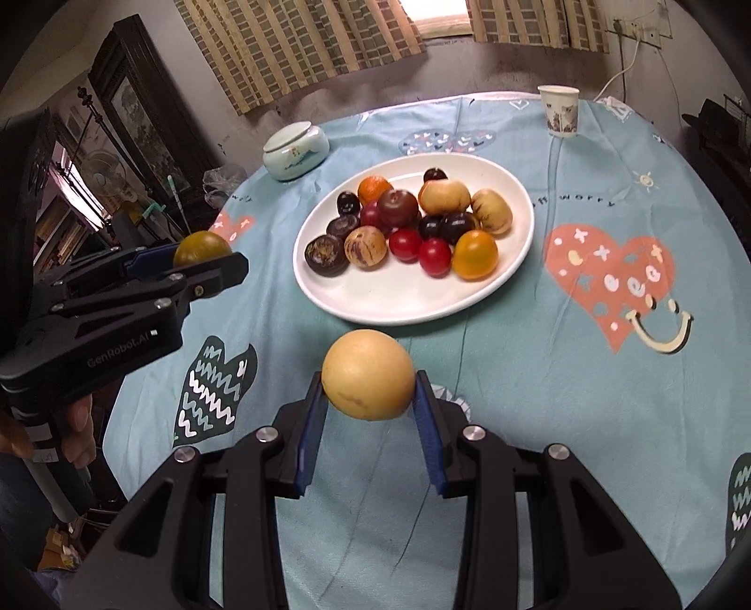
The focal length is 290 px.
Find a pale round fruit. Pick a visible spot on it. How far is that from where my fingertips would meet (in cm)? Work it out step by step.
Where the fingertips would meet: pixel (374, 385), depth ≈ 12.9 cm
Pale round fruit: pixel (369, 371), depth ≈ 10.0 cm
Ahead = object depth - fingertip depth = 10.0 - 12.9 = -2.9 cm
Right of the fingertips ≈ -0.2 cm
Down from the fingertips ≈ -1.3 cm
Straight-line distance = √(ahead² + right² + down²) = √((-2.9)² + (-0.2)² + (-1.3)²) = 3.2 cm
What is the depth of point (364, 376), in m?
0.100
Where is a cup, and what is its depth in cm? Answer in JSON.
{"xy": [559, 100], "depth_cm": 28.4}
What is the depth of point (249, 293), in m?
0.350
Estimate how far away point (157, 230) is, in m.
2.221
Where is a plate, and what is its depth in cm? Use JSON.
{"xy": [397, 293], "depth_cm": 26.4}
